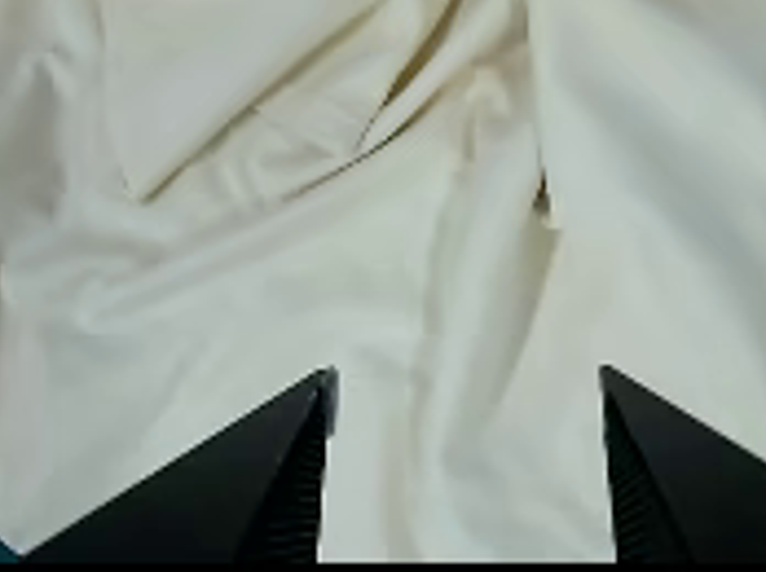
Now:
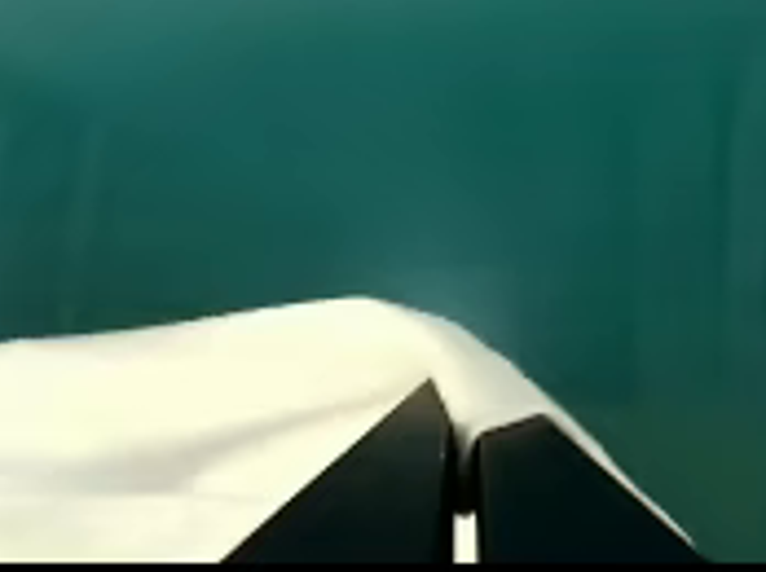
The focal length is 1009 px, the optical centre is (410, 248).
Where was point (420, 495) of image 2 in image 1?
on the gripper
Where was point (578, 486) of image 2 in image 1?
on the gripper
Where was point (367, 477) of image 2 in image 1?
on the gripper
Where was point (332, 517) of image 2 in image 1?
on the gripper
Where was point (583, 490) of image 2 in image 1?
on the gripper
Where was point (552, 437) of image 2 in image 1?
on the gripper
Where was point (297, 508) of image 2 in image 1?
on the gripper
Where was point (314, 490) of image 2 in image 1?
on the gripper
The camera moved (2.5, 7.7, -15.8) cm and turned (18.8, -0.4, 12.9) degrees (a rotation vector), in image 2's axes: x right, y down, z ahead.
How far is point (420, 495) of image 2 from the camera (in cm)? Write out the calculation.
Match in image 1: it moves with the camera, so can't triangulate
Depth ~ 12.2 cm
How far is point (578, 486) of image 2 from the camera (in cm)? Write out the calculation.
Match in image 1: it moves with the camera, so can't triangulate
Depth ~ 12.3 cm
